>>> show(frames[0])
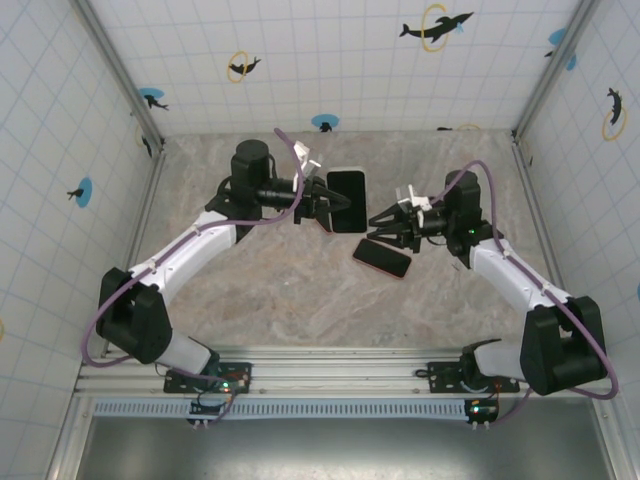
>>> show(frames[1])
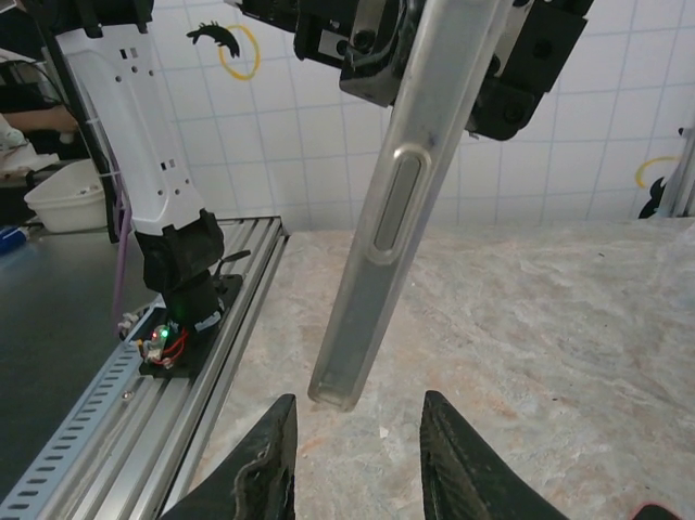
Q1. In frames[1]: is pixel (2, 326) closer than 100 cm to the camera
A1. yes

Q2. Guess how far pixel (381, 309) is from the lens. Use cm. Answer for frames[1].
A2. About 8.1 cm from the camera.

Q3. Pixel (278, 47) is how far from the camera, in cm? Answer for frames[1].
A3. About 66.7 cm.

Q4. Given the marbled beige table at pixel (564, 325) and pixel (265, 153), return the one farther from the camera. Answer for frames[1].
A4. Pixel (265, 153) sits farther back.

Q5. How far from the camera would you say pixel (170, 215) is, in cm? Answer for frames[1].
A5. I'd say 44.2 cm.

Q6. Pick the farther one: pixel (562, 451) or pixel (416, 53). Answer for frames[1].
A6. Pixel (562, 451) is farther.

